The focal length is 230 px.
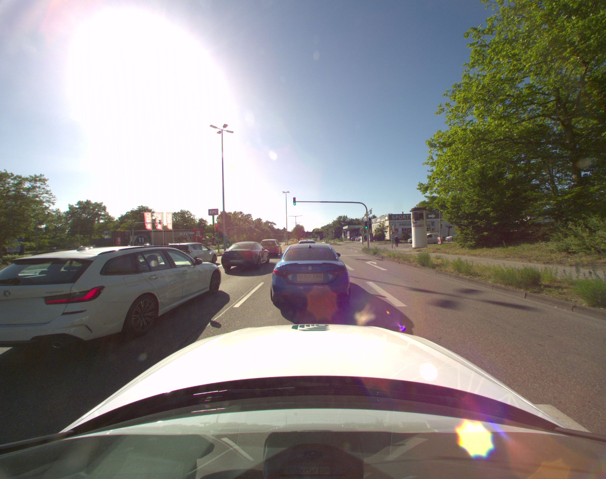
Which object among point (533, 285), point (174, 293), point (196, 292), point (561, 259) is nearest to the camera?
point (174, 293)

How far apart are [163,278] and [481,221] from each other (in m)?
16.4

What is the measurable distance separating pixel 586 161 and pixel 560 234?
376cm

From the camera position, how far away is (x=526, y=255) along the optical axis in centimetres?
1048

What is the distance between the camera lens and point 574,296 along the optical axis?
196 inches

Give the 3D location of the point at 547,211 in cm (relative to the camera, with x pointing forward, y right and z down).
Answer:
(1044, 1105, -122)

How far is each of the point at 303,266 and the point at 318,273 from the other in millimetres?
346

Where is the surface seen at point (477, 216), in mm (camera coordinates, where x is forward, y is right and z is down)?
(15165, 11393, -1421)

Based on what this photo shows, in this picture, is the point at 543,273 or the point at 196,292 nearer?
the point at 196,292

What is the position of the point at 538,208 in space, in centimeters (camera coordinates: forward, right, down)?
(1068, 1089, -136)

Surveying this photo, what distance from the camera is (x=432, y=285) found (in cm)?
730

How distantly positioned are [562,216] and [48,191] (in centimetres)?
3846

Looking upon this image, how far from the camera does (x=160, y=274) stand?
4231 millimetres

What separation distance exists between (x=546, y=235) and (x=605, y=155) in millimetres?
3877

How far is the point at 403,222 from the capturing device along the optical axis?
54956 millimetres

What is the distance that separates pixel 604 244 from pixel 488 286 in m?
5.47

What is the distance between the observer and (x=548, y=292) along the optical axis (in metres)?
5.43

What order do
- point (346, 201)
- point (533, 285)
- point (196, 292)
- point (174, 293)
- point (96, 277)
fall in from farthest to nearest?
1. point (346, 201)
2. point (533, 285)
3. point (196, 292)
4. point (174, 293)
5. point (96, 277)

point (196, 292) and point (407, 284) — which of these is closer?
point (196, 292)

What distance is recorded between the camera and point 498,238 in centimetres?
1363

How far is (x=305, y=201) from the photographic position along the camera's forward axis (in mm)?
24798

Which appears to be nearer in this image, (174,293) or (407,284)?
(174,293)

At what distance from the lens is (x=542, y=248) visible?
10.6m
